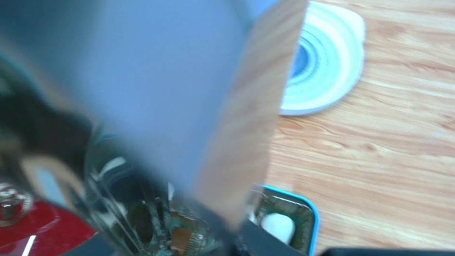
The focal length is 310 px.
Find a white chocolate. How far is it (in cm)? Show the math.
Pixel: (277, 225)
Opposite edges: (264, 215), (293, 235)
Span in the image = sqrt((293 - 264)^2 + (235 - 215)^2) = 35 px
Real span: about 3.4 cm
Depth = focal length * real span / span in the image = 310 * 3.4 / 35 = 30.1 cm
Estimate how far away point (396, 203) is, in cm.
33.4
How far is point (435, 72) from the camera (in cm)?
39.7
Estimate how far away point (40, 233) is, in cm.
34.0
